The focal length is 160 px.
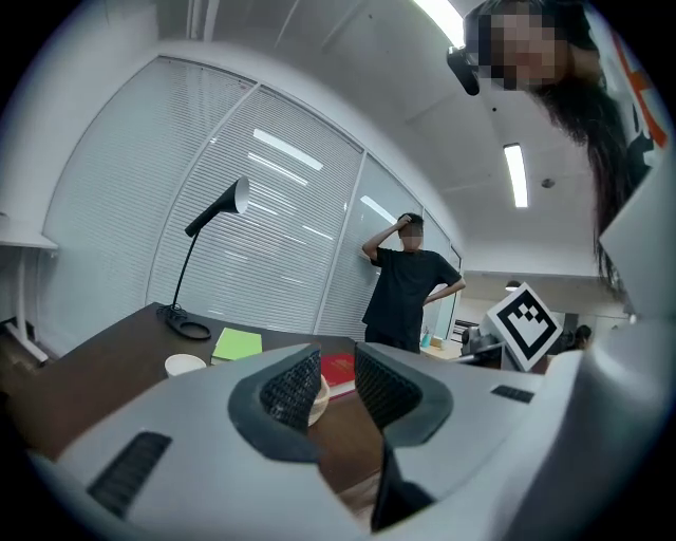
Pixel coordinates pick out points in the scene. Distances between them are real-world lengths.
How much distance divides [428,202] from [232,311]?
2.495m

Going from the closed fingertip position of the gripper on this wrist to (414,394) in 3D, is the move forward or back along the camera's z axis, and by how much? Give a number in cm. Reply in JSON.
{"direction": "back", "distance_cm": 5.3}

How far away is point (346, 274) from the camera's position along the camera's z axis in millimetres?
1214

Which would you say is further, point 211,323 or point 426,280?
point 426,280

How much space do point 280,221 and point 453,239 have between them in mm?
2993

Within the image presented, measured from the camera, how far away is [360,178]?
1253 mm

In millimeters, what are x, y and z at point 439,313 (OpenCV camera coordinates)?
(1756, 764, 2418)

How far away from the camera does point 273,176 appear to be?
869 millimetres

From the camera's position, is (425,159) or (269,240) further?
(425,159)

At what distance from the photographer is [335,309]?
46.05 inches

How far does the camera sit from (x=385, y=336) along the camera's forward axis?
1122mm

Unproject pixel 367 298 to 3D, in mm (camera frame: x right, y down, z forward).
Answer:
(253, 256, 1349)

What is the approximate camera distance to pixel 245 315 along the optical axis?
816mm

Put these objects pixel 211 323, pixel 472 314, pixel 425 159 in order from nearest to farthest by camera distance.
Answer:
pixel 211 323 < pixel 425 159 < pixel 472 314

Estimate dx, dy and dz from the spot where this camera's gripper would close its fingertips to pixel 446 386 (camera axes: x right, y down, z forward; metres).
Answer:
(0.038, -0.003, -0.059)

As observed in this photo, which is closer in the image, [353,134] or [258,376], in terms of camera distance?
[258,376]

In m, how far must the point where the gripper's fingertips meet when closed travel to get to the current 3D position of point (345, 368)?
0.509

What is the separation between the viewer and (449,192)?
2.374 m

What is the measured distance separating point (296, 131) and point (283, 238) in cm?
80.3

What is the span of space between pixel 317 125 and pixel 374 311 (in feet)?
5.052

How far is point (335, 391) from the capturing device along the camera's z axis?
40.4cm

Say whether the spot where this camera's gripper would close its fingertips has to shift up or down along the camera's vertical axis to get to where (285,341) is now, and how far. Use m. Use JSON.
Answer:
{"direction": "down", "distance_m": 0.306}

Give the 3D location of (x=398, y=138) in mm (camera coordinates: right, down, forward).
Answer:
(767, -1638, 1605)

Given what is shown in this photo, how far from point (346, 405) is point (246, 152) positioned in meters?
1.298

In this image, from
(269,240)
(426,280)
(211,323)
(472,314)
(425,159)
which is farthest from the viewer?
(472,314)

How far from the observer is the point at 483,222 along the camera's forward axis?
282.0 centimetres

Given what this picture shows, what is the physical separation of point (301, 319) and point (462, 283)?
120.7 centimetres
